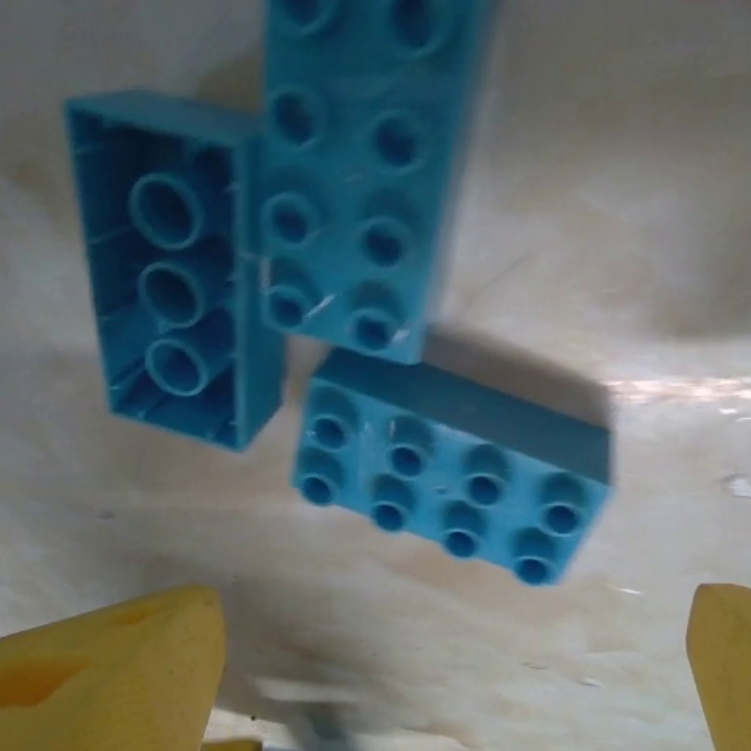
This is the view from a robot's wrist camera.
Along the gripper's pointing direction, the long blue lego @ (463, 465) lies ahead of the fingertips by 1.4 inches.
